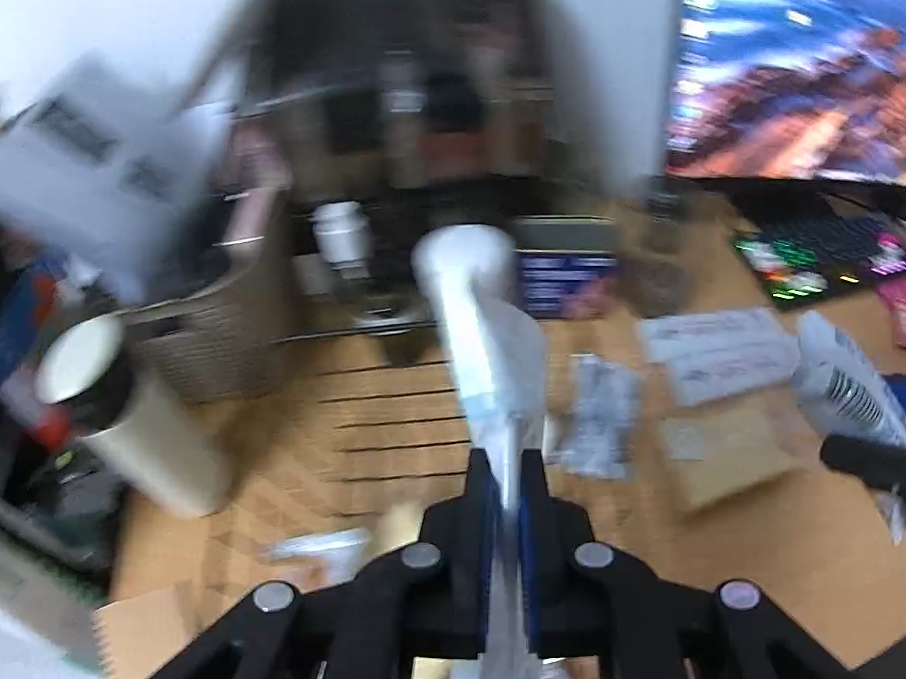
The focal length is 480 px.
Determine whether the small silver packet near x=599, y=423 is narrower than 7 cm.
Yep
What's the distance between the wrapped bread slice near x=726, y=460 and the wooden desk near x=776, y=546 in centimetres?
Approx. 8 cm
